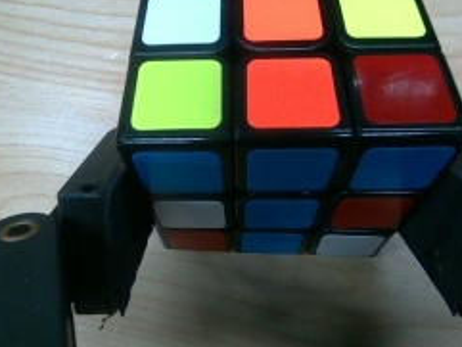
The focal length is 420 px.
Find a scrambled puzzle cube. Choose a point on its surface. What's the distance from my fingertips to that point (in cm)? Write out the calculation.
Where the fingertips would meet: at (264, 156), depth ~ 11.2 cm
Scrambled puzzle cube: at (286, 94), depth ~ 6.2 cm
Forward = object depth - fingertip depth = 6.2 - 11.2 = -5.0 cm
Right of the fingertips ~ -0.1 cm
Down from the fingertips ~ -1.2 cm
Distance = sqrt(forward**2 + right**2 + down**2) = sqrt((-5.0)**2 + (-0.1)**2 + (-1.2)**2) = 5.1 cm
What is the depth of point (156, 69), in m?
0.07
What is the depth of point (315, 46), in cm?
6.6
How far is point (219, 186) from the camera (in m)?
0.07
